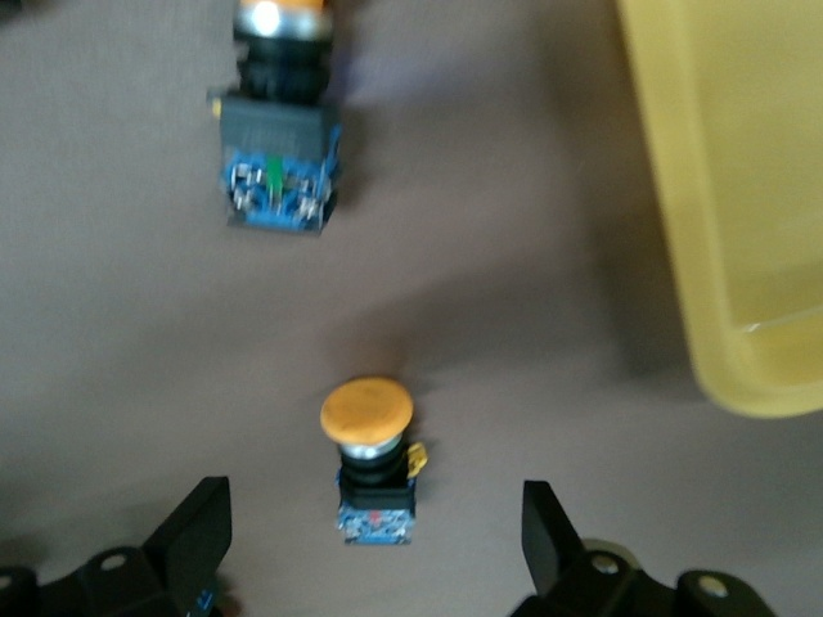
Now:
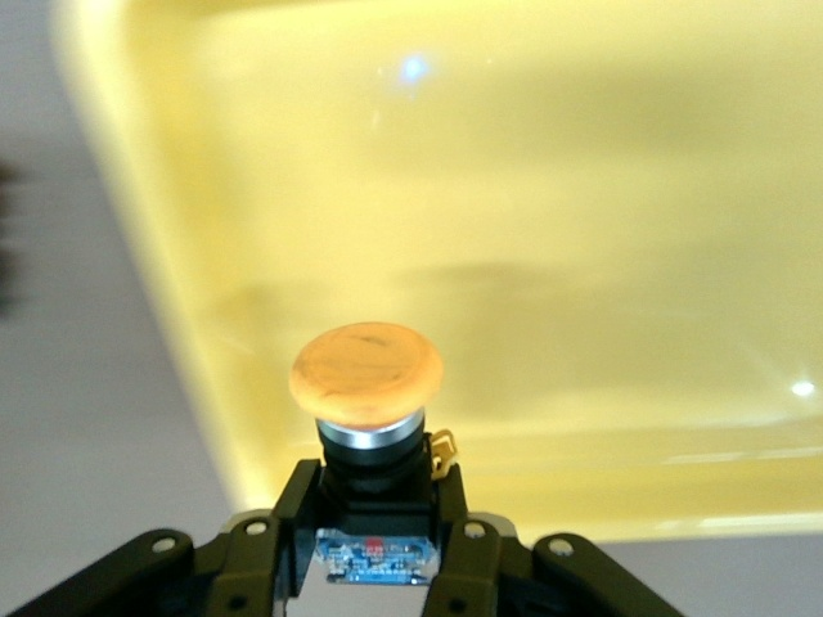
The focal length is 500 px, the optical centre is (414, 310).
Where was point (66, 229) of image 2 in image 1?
[458, 25]
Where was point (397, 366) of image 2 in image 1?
moved
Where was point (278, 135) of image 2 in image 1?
out of view
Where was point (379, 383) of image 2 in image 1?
moved
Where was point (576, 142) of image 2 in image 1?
out of view
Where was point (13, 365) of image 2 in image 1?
[385, 253]
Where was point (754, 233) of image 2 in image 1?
out of view
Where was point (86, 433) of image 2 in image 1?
[466, 329]
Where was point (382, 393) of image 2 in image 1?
moved
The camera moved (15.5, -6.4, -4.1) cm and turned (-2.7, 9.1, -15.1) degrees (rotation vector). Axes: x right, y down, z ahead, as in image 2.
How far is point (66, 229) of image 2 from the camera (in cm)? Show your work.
In image 1: (458, 25)
Lens distortion: small
Without the rotation = (458, 25) rotated by (2.7, -9.1, 15.1) degrees = (456, 9)
Shift in x = 456 − 66 = 390 px
Pixels from centre = 456 − 414 = 42 px
Depth = (focal length × move right − pixels from centre × move ahead) ÷ shift = (500 × 15.5 − 42 × (-4.1)) ÷ 390 = (7750 − (-172.2)) ÷ 390 = 7922.2 ÷ 390 = 20.3 cm
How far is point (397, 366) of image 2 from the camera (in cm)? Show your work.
In image 1: it moved, so can't triangulate
Depth ≈ 12.6 cm
